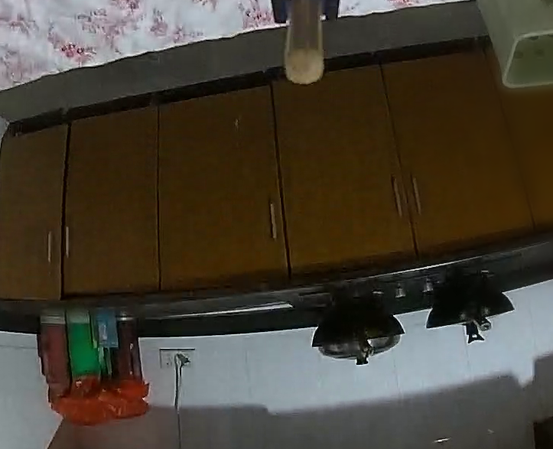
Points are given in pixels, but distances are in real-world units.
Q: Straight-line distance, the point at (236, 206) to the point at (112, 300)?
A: Approx. 0.52m
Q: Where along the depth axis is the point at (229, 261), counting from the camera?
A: Approx. 1.43m
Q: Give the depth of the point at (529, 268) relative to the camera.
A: Approx. 1.73m
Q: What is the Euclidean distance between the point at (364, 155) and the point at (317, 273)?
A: Approx. 0.39m
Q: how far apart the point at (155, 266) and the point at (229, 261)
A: Approx. 0.24m
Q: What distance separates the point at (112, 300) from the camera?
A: Approx. 1.47m
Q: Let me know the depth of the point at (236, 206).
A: Approx. 1.46m
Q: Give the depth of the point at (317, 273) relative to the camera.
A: Approx. 1.37m
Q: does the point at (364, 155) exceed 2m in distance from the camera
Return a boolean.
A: False
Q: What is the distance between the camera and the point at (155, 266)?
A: Approx. 1.46m
